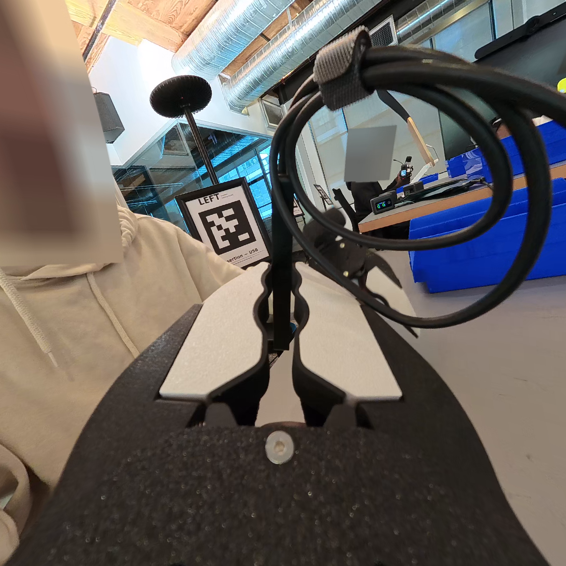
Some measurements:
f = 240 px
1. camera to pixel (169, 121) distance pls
2.77 meters.
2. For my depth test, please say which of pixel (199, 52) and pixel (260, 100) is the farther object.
Pixel (260, 100).
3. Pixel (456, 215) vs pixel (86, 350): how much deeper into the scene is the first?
0.18 meters.
